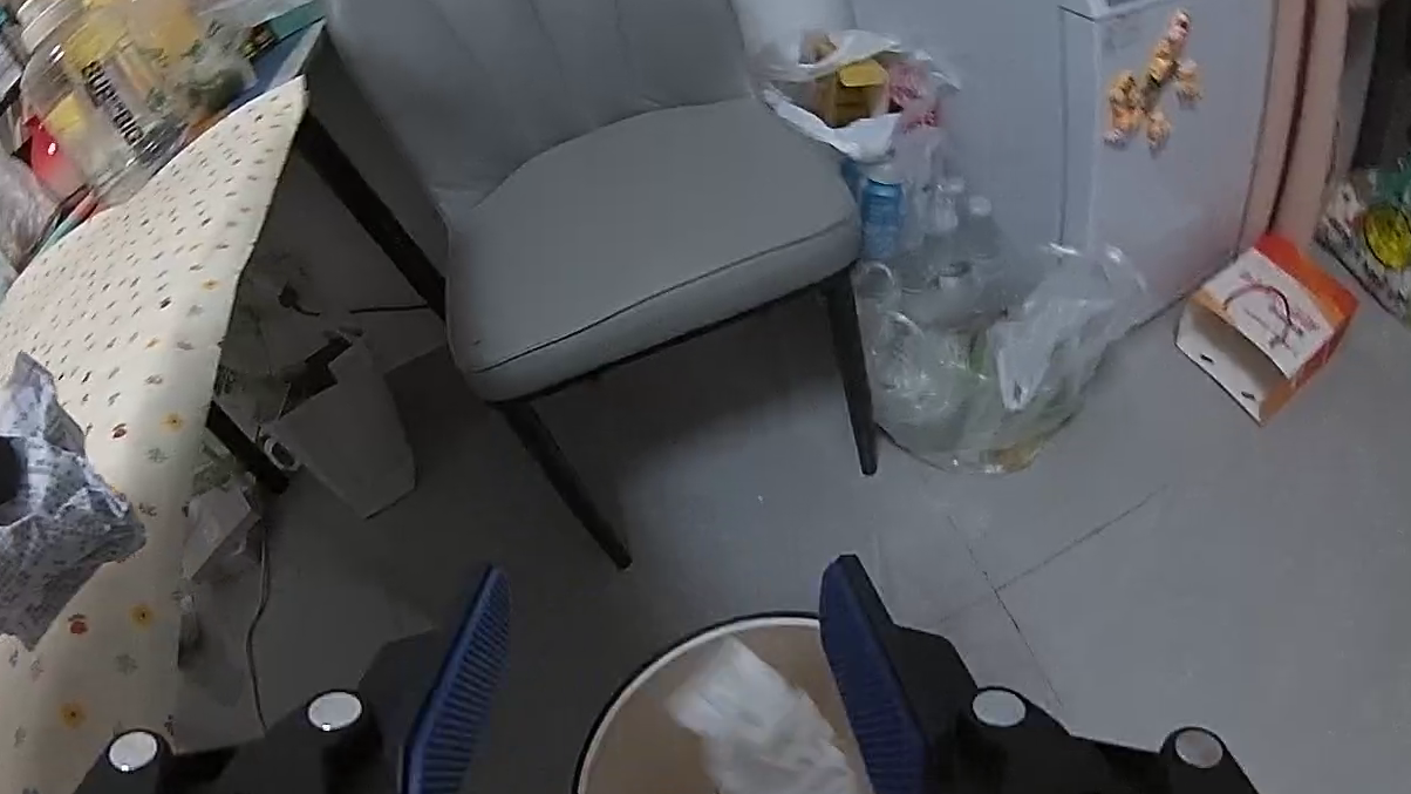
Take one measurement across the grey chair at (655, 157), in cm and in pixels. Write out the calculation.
Actual span ≈ 42.9 cm
Opposite edges: (447, 238), (775, 111)
Span in the image = sqrt((775 - 447)^2 + (238 - 111)^2) = 352 px
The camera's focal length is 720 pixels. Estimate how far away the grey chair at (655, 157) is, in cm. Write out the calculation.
Distance = focal length * actual span / span in the image = 720 * 42.9 / 352 = 87.8 cm
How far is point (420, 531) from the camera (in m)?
1.151
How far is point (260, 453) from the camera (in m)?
1.277
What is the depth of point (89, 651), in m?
0.164
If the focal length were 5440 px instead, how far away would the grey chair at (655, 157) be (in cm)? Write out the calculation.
Distance = focal length * actual span / span in the image = 5440 * 42.9 / 352 = 663.0 cm
